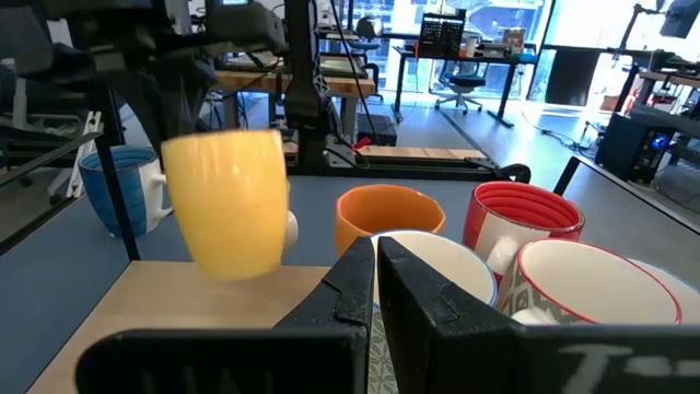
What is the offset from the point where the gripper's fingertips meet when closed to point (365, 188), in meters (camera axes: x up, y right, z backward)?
(0.023, 0.005, -0.206)

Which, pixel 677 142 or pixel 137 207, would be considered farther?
pixel 677 142

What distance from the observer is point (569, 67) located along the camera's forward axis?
12.346ft

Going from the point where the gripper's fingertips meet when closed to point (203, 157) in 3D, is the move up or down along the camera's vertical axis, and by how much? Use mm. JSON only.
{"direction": "up", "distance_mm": 40}

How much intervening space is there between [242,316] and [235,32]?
22.5cm

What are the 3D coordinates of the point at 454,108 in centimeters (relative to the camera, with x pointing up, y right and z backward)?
(101.6, 128.1, -427.9)

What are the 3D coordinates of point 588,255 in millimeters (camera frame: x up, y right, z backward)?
(-41, 159, -233)

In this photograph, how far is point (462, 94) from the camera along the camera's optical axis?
4.129 meters

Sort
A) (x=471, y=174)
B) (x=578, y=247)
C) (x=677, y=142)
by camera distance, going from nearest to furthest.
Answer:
(x=578, y=247), (x=471, y=174), (x=677, y=142)

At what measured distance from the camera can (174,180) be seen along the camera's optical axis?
0.718 ft

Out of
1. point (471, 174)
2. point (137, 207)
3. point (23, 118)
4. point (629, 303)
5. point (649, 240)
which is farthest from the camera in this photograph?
point (649, 240)

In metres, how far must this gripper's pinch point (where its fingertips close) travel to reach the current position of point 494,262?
0.176

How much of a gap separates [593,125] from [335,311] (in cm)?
430.3

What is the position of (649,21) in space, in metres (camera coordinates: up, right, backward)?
(1.563, 2.742, -3.212)

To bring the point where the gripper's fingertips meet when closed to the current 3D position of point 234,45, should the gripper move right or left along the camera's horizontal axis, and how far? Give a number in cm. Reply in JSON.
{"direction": "left", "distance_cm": 9.0}

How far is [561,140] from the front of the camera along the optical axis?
11.447 ft

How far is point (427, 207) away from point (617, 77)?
4.417m

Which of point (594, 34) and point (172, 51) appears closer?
point (172, 51)

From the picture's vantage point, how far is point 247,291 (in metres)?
0.331

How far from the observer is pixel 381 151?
75.5cm

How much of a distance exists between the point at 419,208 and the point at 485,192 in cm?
6.3

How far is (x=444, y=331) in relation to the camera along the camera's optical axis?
0.191ft

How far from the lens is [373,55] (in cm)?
401.0

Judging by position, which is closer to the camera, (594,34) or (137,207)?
(137,207)

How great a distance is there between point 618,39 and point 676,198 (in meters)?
1.841

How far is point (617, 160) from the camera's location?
2909 millimetres

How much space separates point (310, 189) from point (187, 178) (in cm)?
38.5
